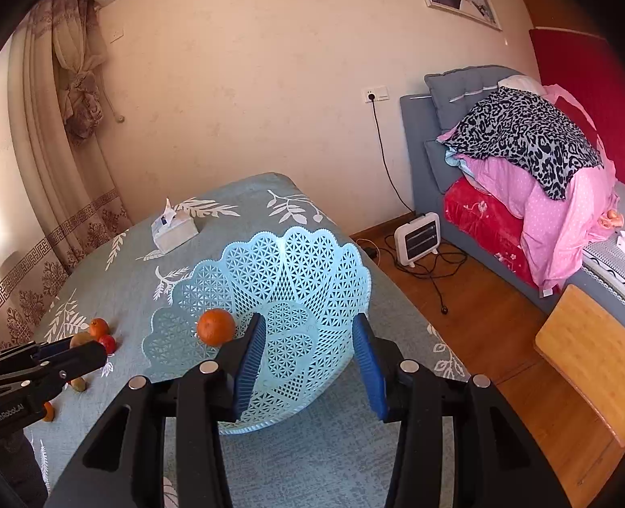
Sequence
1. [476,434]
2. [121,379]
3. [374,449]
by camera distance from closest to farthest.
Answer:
[476,434], [374,449], [121,379]

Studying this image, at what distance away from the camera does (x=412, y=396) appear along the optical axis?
6.2 cm

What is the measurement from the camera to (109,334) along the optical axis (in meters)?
0.254

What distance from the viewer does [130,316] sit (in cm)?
31.0

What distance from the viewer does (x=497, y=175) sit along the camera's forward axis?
88.2cm

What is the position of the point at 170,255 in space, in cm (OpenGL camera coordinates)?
(-28.0, -0.3, -43.4)

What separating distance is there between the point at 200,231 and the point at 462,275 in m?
1.245

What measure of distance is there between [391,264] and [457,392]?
1.378 metres

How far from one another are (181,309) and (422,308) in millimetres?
1092

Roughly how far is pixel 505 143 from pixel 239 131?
4.221 ft

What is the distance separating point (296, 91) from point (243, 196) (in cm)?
87.5

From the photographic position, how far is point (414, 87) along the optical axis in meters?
1.228

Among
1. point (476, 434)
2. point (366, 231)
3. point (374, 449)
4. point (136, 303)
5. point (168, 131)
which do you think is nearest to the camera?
point (476, 434)

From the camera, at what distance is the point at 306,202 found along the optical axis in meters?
0.463

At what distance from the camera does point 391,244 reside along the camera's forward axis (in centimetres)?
153.5

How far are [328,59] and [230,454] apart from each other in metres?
1.518

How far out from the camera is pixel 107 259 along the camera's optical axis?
52.1 centimetres

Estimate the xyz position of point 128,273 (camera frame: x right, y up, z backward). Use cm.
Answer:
(-39.6, -4.0, -42.6)

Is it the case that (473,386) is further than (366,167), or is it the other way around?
(366,167)

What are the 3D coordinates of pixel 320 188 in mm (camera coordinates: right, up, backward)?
(47, 374, -1386)

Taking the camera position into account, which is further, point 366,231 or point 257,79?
point 366,231

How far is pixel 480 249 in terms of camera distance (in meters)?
1.119

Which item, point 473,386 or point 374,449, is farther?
point 374,449
